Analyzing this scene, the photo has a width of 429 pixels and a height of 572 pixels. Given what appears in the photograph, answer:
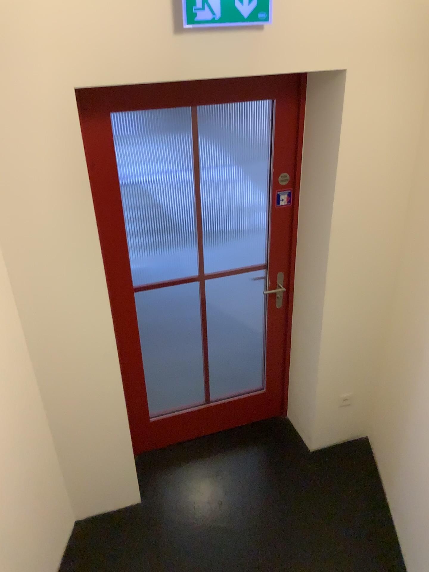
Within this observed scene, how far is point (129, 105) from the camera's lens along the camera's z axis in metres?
1.88

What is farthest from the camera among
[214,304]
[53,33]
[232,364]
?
[214,304]

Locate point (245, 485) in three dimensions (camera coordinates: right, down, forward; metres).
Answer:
(0.18, 1.15, 2.68)

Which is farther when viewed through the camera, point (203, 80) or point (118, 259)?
point (118, 259)

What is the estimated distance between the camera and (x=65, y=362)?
206 cm

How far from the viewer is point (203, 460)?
2.84 m

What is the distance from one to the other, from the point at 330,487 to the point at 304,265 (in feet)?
4.08

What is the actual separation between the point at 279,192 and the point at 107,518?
76.1 inches

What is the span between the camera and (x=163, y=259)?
14.3ft

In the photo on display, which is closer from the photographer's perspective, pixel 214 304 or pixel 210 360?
pixel 210 360

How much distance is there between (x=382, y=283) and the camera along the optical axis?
2.44 meters

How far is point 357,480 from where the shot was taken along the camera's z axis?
269cm

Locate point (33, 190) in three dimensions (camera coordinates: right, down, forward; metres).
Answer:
(-0.64, -0.32, 1.70)

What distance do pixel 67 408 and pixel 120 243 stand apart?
0.80 metres

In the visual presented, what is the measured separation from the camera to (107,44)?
5.12 ft

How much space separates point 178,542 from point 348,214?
71.1 inches

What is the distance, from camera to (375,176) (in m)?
2.12

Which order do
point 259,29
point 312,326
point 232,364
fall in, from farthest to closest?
point 232,364, point 312,326, point 259,29

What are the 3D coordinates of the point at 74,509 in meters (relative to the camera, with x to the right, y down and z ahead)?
(-0.72, 1.18, 2.45)

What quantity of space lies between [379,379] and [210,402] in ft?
3.39

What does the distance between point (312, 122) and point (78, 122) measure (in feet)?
3.46

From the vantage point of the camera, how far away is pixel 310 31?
1755 mm

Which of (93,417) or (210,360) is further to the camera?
(210,360)
